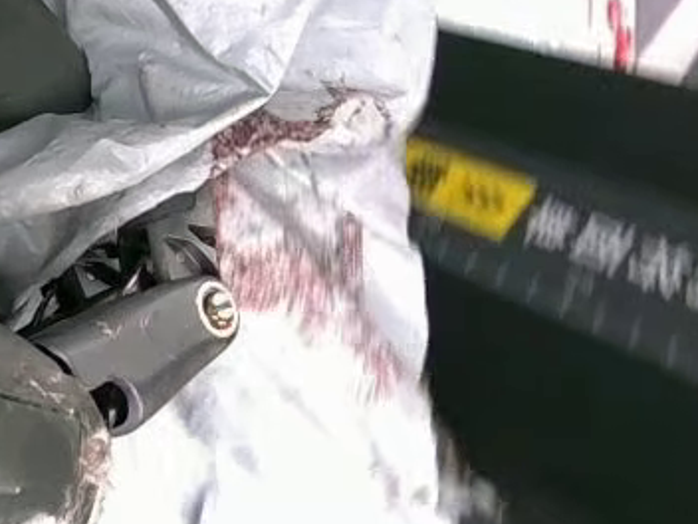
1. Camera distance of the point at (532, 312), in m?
0.271m
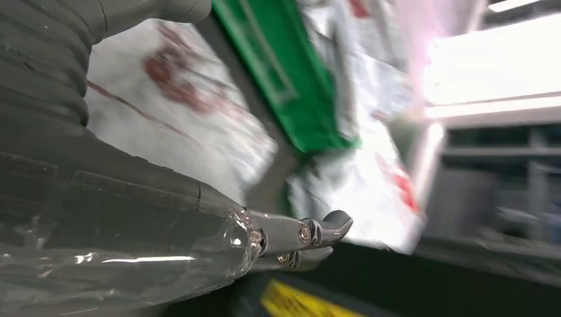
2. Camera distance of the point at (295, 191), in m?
0.436m
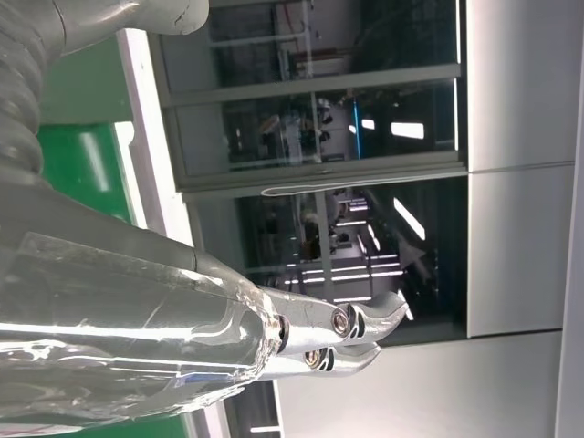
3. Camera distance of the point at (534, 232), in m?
2.831m
